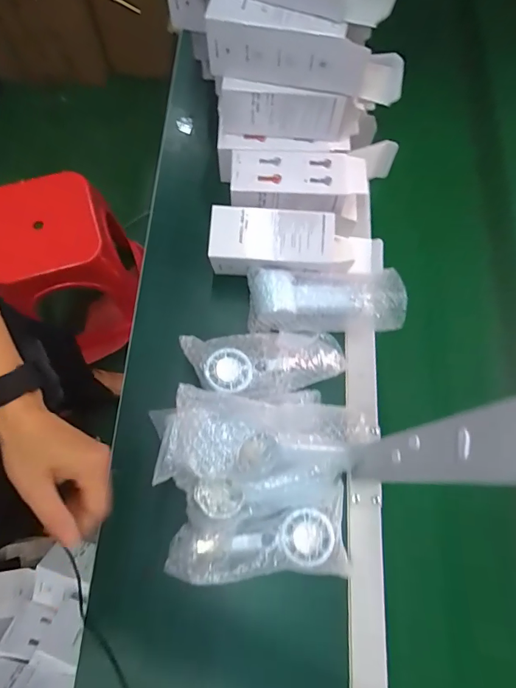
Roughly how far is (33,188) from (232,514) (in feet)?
3.049

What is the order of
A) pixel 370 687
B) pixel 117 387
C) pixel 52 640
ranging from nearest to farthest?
pixel 370 687, pixel 52 640, pixel 117 387

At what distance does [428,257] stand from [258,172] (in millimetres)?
844

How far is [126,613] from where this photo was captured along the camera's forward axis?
0.510m

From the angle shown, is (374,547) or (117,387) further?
(117,387)

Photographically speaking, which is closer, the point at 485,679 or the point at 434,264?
the point at 485,679

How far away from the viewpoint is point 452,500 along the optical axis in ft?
1.973

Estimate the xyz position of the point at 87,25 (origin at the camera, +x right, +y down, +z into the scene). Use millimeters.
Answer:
(-598, -1120, 1438)

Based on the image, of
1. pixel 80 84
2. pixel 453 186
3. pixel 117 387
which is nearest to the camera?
pixel 453 186

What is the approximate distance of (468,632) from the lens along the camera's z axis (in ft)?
1.699

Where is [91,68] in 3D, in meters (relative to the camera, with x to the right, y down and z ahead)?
(-0.625, -1.035, 1.537)

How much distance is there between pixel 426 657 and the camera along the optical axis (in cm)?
50.8

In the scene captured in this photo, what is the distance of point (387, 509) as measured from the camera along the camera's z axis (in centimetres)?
62.2

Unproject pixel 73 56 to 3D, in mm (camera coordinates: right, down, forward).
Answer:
(-673, -1052, 1496)

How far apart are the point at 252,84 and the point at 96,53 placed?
53.39 inches

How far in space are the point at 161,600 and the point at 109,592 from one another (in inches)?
2.63

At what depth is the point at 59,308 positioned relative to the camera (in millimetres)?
1186

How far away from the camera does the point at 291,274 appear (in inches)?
21.29

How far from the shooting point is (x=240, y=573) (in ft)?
1.369

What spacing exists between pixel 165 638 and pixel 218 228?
1.692ft

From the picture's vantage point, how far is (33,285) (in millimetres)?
965

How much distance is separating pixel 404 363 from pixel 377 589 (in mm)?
994

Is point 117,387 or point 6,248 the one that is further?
point 117,387
